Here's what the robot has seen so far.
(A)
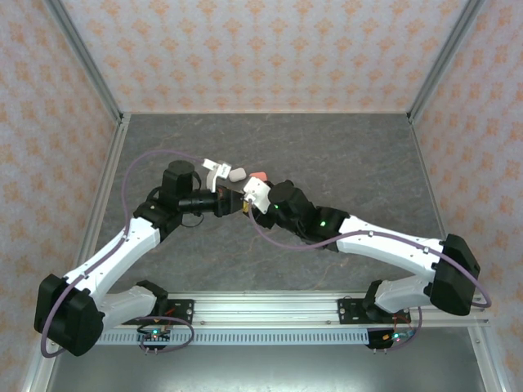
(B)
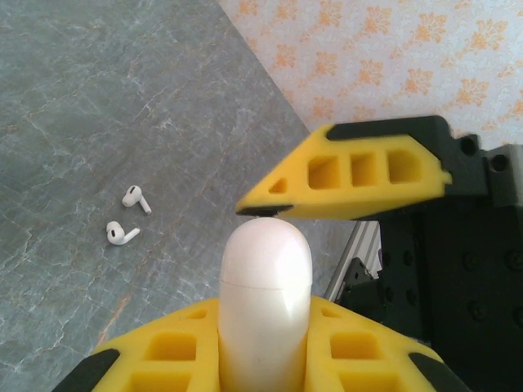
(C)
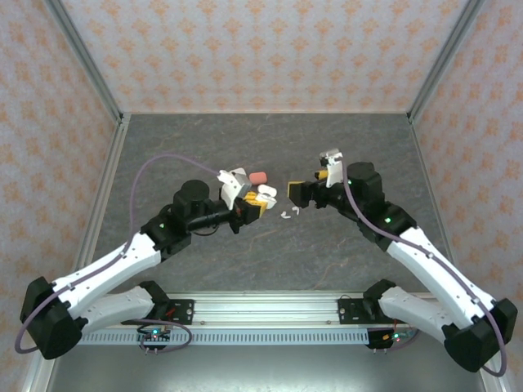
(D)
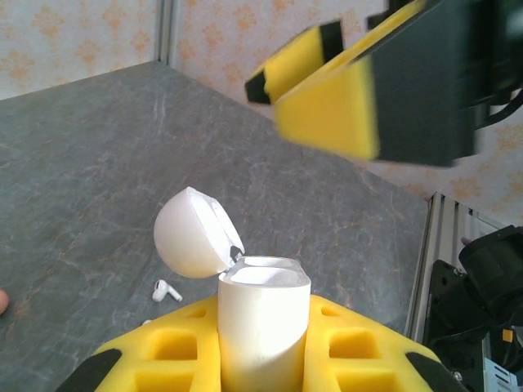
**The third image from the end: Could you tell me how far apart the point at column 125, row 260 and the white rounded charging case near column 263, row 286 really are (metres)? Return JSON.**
{"estimate_m": 0.272}

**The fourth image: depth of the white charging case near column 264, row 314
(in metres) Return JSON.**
{"estimate_m": 0.064}

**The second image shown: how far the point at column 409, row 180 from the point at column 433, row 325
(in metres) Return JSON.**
{"estimate_m": 0.066}

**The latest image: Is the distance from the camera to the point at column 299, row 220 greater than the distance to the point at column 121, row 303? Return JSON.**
{"estimate": true}

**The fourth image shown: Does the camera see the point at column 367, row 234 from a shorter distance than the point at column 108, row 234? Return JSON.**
{"estimate": false}

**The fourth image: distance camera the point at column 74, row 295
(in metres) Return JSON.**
{"estimate_m": 0.330}

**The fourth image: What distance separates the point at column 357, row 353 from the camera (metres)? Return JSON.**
{"estimate_m": 0.070}

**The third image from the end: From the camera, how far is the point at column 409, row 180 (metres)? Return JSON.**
{"estimate_m": 0.100}

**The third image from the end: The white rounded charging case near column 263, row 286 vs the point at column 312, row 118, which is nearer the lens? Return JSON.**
{"estimate": "white rounded charging case near column 263, row 286"}

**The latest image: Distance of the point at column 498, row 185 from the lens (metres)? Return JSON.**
{"estimate_m": 0.609}

